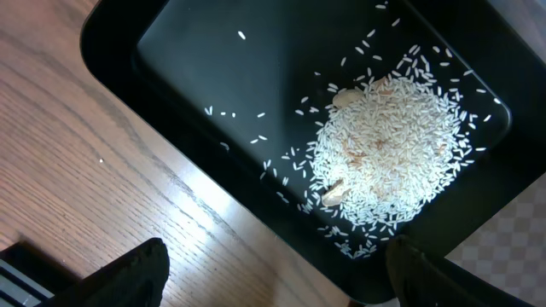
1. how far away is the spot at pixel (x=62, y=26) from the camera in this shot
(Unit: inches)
8.1 inches
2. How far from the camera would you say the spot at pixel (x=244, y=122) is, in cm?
21.2 centimeters
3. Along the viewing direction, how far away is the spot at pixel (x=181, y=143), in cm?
18.4 centimeters
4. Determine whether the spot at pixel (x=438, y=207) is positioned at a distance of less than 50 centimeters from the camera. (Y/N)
Y
